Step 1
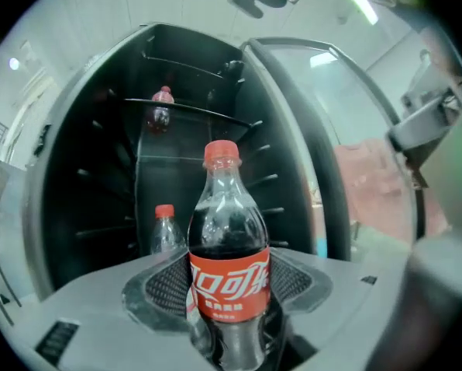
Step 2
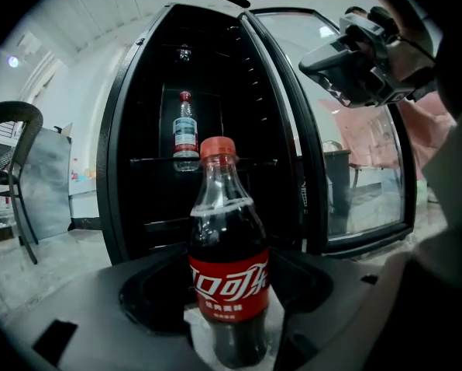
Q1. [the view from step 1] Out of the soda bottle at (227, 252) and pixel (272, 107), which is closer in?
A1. The soda bottle at (227, 252).

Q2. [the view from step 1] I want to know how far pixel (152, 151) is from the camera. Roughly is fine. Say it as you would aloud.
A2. Three hundred fifty-seven millimetres.

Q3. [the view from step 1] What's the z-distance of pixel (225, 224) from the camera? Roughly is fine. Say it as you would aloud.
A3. Eighty-eight millimetres.

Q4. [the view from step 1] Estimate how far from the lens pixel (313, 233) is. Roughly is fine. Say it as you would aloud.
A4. One hundred seventy-one millimetres.

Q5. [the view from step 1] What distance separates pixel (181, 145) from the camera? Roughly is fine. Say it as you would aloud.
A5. Four hundred twelve millimetres.

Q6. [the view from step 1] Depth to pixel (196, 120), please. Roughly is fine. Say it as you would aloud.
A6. Four hundred sixty-four millimetres.

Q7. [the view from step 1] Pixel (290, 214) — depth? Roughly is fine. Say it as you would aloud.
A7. Two hundred ten millimetres.

